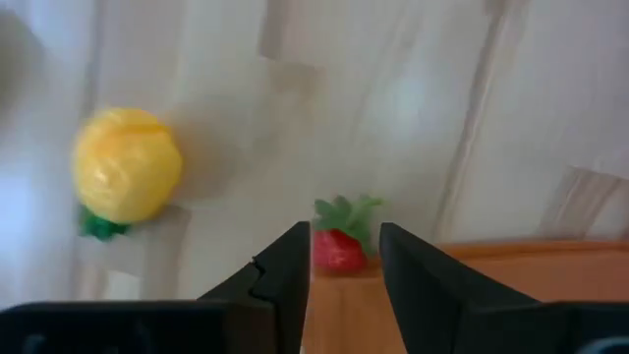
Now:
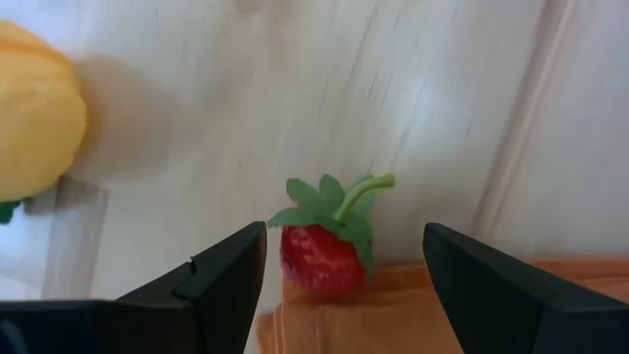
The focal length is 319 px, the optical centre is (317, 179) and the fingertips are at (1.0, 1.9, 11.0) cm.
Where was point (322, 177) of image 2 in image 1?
[337, 197]
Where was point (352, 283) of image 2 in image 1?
[359, 264]
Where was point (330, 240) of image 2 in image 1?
[344, 238]
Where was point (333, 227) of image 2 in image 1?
[346, 229]
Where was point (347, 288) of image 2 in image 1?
[356, 268]
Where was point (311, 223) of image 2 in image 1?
[331, 228]
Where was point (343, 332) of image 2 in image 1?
[352, 299]
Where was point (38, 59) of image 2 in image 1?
[158, 134]
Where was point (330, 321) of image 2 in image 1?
[346, 289]
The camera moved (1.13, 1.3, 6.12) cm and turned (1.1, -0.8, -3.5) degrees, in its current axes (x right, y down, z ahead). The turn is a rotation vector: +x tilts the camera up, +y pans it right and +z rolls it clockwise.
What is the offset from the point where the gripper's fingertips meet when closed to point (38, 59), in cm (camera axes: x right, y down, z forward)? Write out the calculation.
In image 1: (158, 134)
Lens distortion: small
With the camera's turn undone = (158, 134) rotated by (-1.1, 0.8, 3.5) degrees = (167, 131)
Parallax in x = 167 - 38 = 129 px
Pixels from centre = 167 - 317 = -150 px
Depth = (focal length * move right - pixels from centre * move ahead) / parallax = (319 * 1.13 - (-150) * 6.12) / 129 = (360.47 - (-918)) / 129 = 1278.47 / 129 = 9.9 cm
Right of the camera = (x - centre x) * depth / focal length = (38 - 317) * 9.9 / 319 = -8.7 cm
Down from the camera = (y - centre y) * depth / focal length = (59 - 179) * 9.9 / 319 = -3.7 cm
Offset = (right, down, depth) - fingertips = (-8.7, -3.7, 9.9) - (1.0, 1.9, 11.0) = (-9.7, -5.6, -1.1) cm
Is that point where the fingertips would close? no
